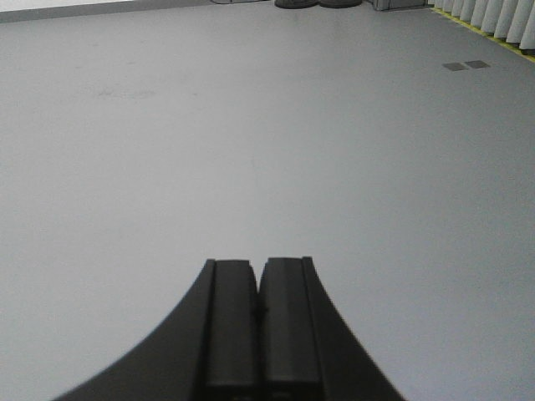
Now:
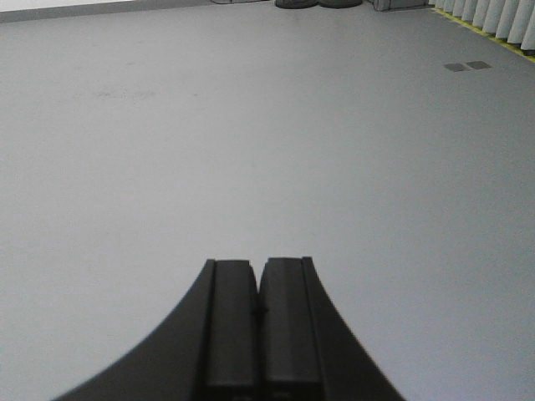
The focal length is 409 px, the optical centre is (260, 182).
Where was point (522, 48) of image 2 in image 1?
[521, 47]
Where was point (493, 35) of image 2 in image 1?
[491, 34]
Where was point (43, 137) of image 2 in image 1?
[44, 137]
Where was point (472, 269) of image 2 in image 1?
[471, 267]
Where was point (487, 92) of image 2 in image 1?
[486, 91]
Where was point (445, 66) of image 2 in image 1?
[445, 65]
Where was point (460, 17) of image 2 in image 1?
[458, 17]
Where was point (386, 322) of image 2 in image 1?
[385, 320]
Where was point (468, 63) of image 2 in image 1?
[467, 63]
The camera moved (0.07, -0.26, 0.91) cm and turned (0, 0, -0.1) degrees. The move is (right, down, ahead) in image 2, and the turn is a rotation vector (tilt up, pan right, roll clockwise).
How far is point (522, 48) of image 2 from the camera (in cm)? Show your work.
Same point in image 1: (521, 47)
Lens distortion: small
Without the rotation = (521, 47) rotated by (0, 0, 0.1) degrees = (521, 47)
Shift in x = 521 - 522 = -1 px, too small to triangulate
Depth by eye ~ 235.7 cm
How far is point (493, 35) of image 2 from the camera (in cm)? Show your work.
Same point in image 1: (491, 34)
Lens distortion: small
Without the rotation = (491, 34) rotated by (0, 0, 0.1) degrees = (491, 34)
Shift in x = 491 - 493 = -2 px, too small to triangulate
Depth by eye ~ 264.4 cm
